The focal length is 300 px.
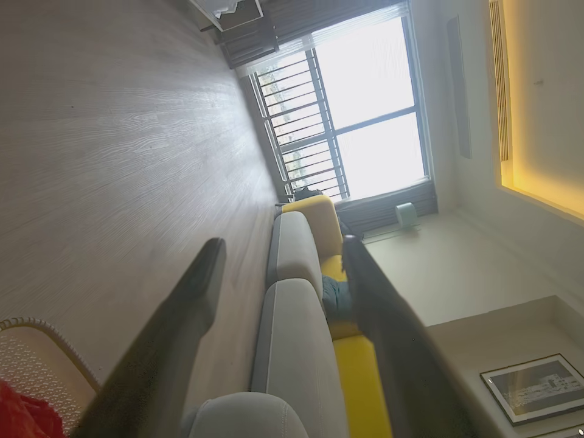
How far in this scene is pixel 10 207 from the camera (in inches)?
20.30

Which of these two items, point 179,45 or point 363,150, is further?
point 363,150

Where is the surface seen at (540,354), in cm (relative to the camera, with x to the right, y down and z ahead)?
(184.0, 101.0, 216.3)

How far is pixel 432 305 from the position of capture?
2.590m

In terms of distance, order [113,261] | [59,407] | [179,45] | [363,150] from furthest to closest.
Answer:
[363,150]
[179,45]
[113,261]
[59,407]

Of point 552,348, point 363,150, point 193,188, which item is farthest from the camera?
point 363,150

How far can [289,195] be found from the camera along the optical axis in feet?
11.701

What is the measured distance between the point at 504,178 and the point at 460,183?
81.1cm

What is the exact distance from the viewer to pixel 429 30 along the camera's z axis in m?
3.055

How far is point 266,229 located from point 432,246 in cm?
196.1

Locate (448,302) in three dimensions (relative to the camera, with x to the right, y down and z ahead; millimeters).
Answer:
(1334, 717, 2565)

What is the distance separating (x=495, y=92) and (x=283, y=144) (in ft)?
7.352

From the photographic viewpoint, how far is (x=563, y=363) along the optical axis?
2052 millimetres

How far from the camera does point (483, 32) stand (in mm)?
2523

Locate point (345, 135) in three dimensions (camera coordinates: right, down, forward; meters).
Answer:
(0.656, -1.030, 3.682)

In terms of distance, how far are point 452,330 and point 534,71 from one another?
85.46 inches

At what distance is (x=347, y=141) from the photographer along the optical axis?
371.2 cm

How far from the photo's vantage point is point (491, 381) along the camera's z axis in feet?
6.925

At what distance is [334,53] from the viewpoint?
3342 millimetres

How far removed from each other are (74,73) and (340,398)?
1.613m

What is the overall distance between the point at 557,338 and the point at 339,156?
272.0 centimetres

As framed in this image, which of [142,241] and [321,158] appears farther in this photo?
[321,158]

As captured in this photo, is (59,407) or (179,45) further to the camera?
(179,45)
